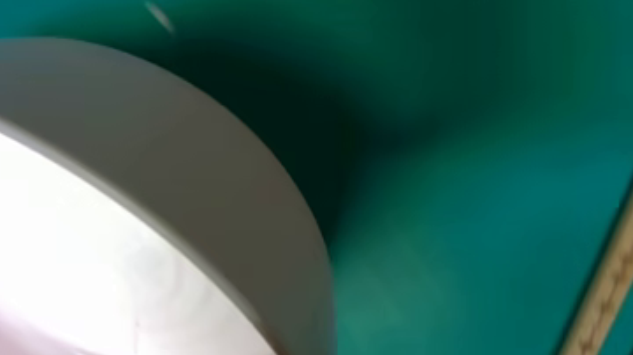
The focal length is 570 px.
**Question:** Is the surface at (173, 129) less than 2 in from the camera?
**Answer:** No.

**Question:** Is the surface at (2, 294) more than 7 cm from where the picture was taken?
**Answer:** Yes.

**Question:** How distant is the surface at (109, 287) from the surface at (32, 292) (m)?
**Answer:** A string stretched from the surface at (32, 292) to the surface at (109, 287) would measure 0.019 m.

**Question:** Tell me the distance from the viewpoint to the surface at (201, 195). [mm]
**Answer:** The surface at (201, 195) lies at roughly 78 mm from the camera.

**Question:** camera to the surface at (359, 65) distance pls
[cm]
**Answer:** Looking through the camera, the surface at (359, 65) is about 12.4 cm away.

